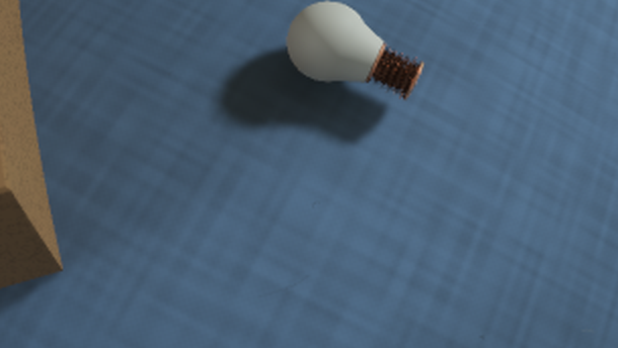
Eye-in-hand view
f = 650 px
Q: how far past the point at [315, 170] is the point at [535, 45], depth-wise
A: 3.8 cm
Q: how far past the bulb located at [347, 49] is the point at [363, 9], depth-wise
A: 3.5 cm
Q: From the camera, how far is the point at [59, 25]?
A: 20.1 cm
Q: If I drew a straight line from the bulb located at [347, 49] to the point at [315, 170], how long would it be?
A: 3.7 cm
